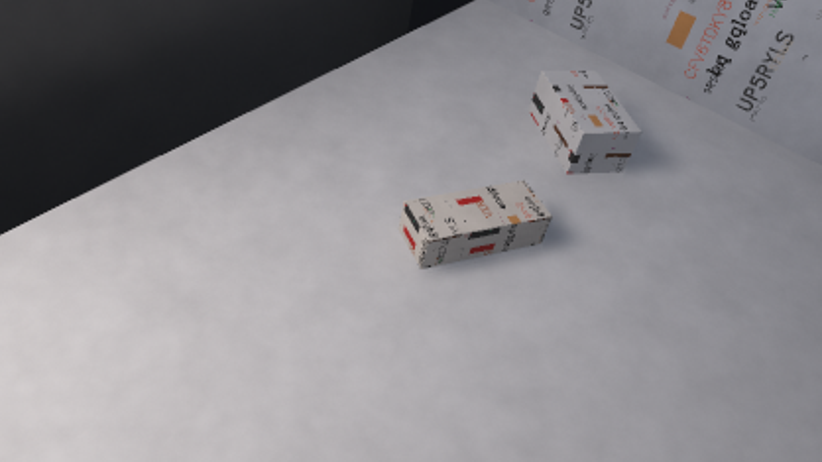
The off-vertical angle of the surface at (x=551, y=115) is 0°.
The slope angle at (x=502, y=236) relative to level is 89°.
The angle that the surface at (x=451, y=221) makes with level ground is 0°.
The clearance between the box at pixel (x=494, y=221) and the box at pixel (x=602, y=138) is 0.115 m.
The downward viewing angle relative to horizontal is 43°.
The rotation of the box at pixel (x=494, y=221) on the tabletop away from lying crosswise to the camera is 24°.
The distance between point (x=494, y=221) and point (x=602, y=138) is 0.232 m.
